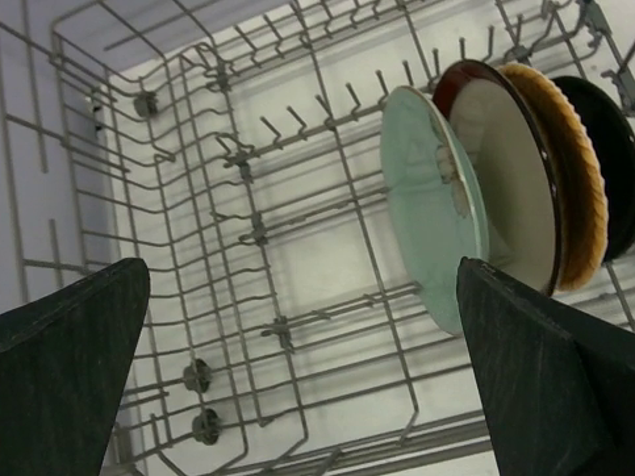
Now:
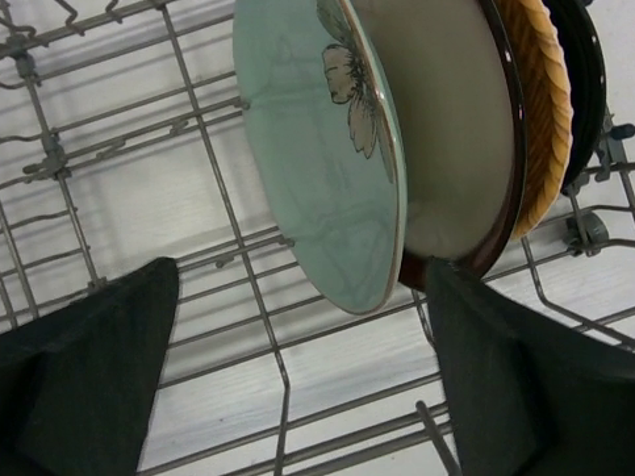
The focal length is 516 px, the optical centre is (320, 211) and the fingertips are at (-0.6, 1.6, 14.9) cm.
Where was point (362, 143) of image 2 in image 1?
[460, 207]
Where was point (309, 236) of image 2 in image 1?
[433, 285]
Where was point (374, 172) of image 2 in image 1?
[468, 227]
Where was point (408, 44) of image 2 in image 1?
[495, 143]
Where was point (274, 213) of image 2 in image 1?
[408, 271]
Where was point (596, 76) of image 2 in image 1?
out of view
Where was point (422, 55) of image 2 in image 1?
[504, 150]
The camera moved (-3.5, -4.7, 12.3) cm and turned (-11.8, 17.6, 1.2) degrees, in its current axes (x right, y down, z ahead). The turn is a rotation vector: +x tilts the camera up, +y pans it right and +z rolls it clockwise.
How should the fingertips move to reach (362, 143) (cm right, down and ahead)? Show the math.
In image 1: (460, 207)
Lens distortion: small
Corrected for the turn = (460, 207) rotated by (11.8, -17.6, -1.2) degrees = (298, 99)
Shift in x = 298 - 362 = -64 px
Pixels from centre = 298 - 320 = -22 px
Depth = (focal length * move right - pixels from centre * move ahead) / shift = (516 * (-3.5) - (-22) * 12.3) / (-64) = (-1806 - (-270.6)) / (-64) = -1535.4 / (-64) = 24.0 cm
Right of the camera = (x - centre x) * depth / focal length = (362 - 320) * 24.0 / 516 = 2.0 cm
Down from the camera = (y - centre y) * depth / focal length = (143 - 211) * 24.0 / 516 = -3.2 cm
From the fingertips = (right, down, depth) - fingertips = (2.0, -3.2, 24.0) - (-0.6, 1.6, 14.9) = (2.6, -4.8, 9.1) cm
Is that point where the fingertips would close? no
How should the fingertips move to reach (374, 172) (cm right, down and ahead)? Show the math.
In image 1: (468, 227)
Lens distortion: small
Corrected for the turn = (468, 227) rotated by (11.8, -17.6, -1.2) degrees = (305, 119)
Shift in x = 305 - 374 = -69 px
Pixels from centre = 305 - 320 = -15 px
Depth = (focal length * move right - pixels from centre * move ahead) / shift = (516 * (-3.5) - (-15) * 12.3) / (-69) = (-1806 - (-184.5)) / (-69) = -1621.5 / (-69) = 23.5 cm
Right of the camera = (x - centre x) * depth / focal length = (374 - 320) * 23.5 / 516 = 2.5 cm
Down from the camera = (y - centre y) * depth / focal length = (172 - 211) * 23.5 / 516 = -1.8 cm
From the fingertips = (right, down, depth) - fingertips = (2.5, -1.8, 23.5) - (-0.6, 1.6, 14.9) = (3.1, -3.4, 8.6) cm
Is that point where the fingertips would close? no
